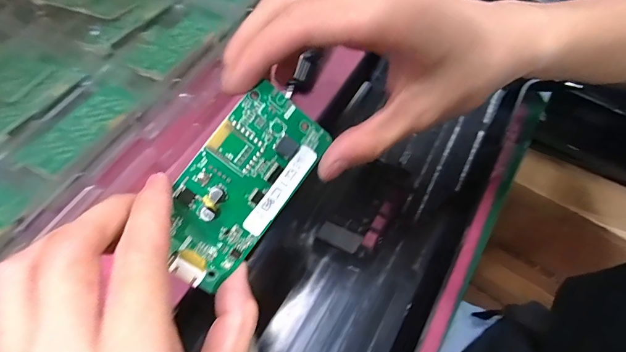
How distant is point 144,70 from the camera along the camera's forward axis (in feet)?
1.096

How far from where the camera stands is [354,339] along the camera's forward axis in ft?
0.831

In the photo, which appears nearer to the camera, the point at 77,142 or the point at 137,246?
the point at 137,246

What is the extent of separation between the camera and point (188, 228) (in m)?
0.172

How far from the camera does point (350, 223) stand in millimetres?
296

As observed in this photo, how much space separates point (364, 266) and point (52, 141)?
0.851 ft

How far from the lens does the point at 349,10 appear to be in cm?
15.8

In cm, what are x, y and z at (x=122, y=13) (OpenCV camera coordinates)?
(-18.7, -15.9, 36.9)

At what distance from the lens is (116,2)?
375 mm

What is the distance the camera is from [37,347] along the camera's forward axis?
110 millimetres

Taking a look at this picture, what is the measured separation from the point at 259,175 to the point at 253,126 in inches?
0.91

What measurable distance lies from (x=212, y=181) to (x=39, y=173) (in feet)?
0.607

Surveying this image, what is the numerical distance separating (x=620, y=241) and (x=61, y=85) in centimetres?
75.3

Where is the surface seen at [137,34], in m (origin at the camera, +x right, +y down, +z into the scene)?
(-0.166, -0.134, 0.354)

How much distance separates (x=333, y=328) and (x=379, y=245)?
70 millimetres

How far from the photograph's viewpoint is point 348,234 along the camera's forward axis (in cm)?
28.7

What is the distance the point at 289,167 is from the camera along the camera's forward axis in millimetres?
184

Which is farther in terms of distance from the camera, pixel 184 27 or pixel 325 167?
pixel 184 27

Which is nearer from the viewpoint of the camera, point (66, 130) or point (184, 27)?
point (66, 130)

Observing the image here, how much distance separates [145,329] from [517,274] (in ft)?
2.860

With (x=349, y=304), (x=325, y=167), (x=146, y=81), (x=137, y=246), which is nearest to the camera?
(x=137, y=246)

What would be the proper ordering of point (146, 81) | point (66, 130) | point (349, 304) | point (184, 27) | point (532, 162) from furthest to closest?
point (532, 162) → point (184, 27) → point (146, 81) → point (66, 130) → point (349, 304)

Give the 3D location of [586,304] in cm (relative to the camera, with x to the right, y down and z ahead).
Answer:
(22.2, 10.4, 30.4)
